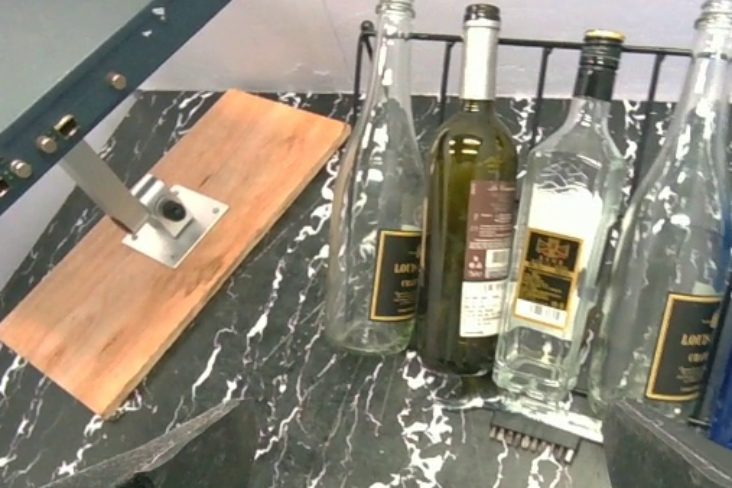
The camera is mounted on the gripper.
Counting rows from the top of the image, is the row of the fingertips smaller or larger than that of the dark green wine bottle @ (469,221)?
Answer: The row number is larger for the fingertips.
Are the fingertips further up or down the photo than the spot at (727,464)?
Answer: In the photo, the fingertips appear further up.
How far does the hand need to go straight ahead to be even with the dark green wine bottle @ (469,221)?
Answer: 29.7cm more.
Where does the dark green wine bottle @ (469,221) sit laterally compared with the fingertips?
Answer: I'd say 3.1cm to the right.
